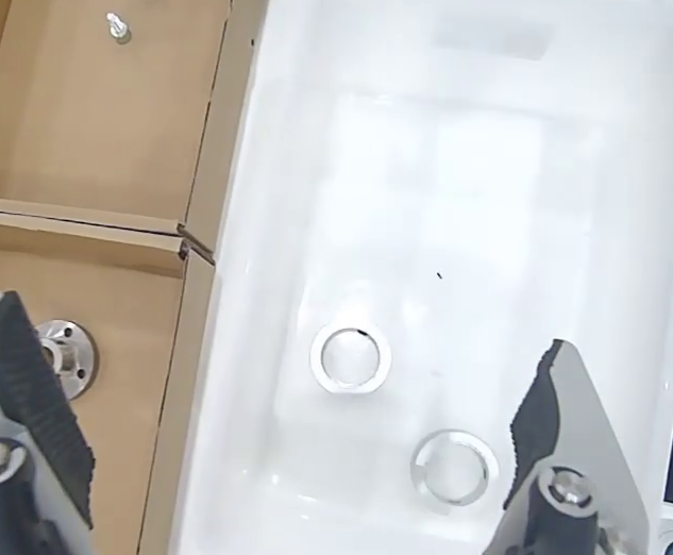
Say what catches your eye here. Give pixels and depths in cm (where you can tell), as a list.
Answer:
- metal flange (68, 349): 32.0 cm
- rings (354, 357)

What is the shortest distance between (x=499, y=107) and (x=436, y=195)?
7.2 centimetres

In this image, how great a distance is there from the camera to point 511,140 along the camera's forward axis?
0.347m

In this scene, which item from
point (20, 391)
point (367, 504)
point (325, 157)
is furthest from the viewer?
point (325, 157)

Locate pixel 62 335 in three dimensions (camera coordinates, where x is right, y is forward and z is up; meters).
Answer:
(-0.186, 0.326, -0.039)

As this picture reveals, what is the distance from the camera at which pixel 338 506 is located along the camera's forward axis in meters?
0.306

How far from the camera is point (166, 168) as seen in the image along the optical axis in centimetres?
35.2

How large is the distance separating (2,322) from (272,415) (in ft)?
0.794

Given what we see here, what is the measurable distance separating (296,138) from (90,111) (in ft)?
0.512

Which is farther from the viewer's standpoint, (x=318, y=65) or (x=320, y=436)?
(x=318, y=65)

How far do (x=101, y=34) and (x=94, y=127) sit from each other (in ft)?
0.241

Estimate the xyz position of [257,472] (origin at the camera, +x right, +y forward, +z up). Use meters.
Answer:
(-0.049, 0.310, -0.123)

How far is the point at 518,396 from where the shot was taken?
316 mm

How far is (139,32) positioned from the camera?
1.228 feet

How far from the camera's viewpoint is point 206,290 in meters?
0.321

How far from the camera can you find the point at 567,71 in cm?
33.3

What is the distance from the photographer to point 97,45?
374mm

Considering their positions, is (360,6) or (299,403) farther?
(360,6)
